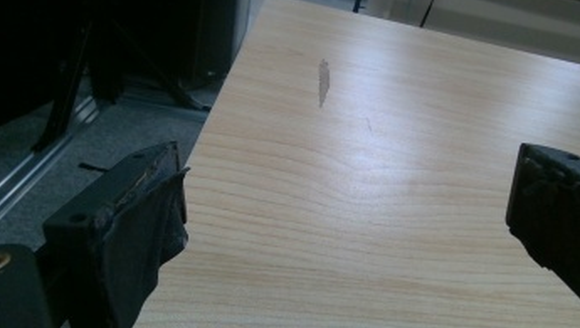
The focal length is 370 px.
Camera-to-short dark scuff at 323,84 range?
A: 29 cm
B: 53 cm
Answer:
A
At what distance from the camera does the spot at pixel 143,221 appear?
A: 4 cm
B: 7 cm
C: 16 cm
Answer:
B
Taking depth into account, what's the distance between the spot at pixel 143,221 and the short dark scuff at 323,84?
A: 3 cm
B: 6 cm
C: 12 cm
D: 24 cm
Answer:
D
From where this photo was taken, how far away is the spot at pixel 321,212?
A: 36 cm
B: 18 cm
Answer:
B
